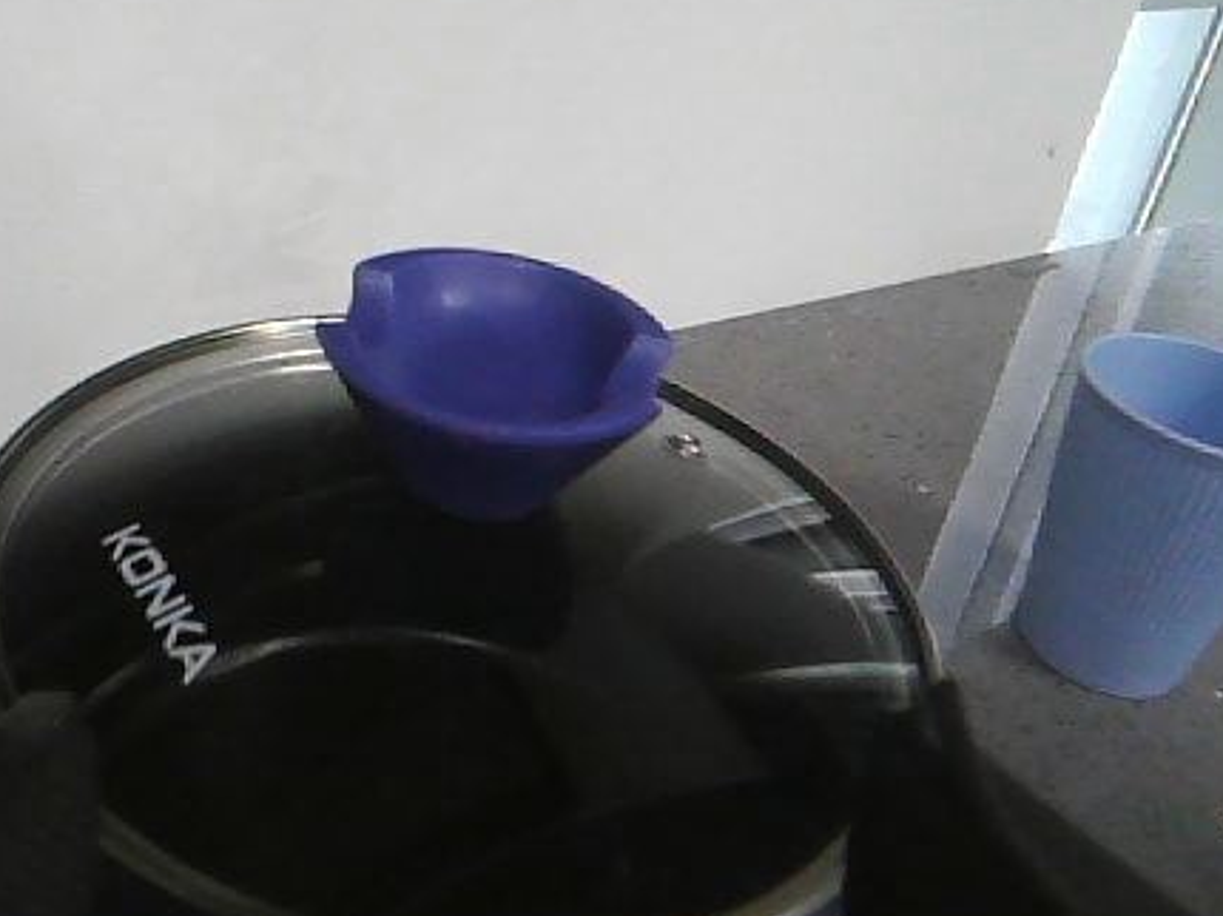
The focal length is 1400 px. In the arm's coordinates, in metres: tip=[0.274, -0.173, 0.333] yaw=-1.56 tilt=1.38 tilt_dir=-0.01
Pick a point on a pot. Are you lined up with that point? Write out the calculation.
Pot: pixel (476, 806)
Where the gripper would land if lowered straight down: below the picture
Error right in the picture ≈ 0.010 m
Error up in the picture ≈ 0.054 m
Picture right, in the arm's axes = (cos(yaw), sin(yaw)) = (cos(-1.56), sin(-1.56)) = (0.011, -1.000)
Picture up, in the arm's axes = (-sin(yaw), cos(yaw)) = (1.000, 0.011)
Move = error right × picture right + error up × picture up = 0.010 × (0.011, -1.000) + 0.054 × (1.000, 0.011) = (0.054, -0.009) m
Goal = tip + move = (0.274, -0.173) + (0.054, -0.009) = (0.328, -0.182) m
Length of the move = √(0.054² + (-0.009)²) = 0.055 m
Lined up (within 0.02 m)? 0.055 ≥ 0.02, so no
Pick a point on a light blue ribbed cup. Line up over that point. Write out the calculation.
Light blue ribbed cup: pixel (1198, 456)
Where the gripper would land if lowered straight down: below the picture
Error right in the picture ≈ 0.235 m
Error up in the picture ≈ 0.267 m
Picture right, in the arm's axes = (cos(yaw), sin(yaw)) = (cos(-1.56), sin(-1.56)) = (0.011, -1.000)
Picture up, in the arm's axes = (-sin(yaw), cos(yaw)) = (1.000, 0.011)
Move = error right × picture right + error up × picture up = 0.235 × (0.011, -1.000) + 0.267 × (1.000, 0.011) = (0.270, -0.232) m
Goal = tip + move = (0.274, -0.173) + (0.270, -0.232) = (0.544, -0.405) m
Length of the move = √(0.270² + (-0.232)²) = 0.356 m
Lined up before the move (within 0.02 m)? 0.356 ≥ 0.02, so no
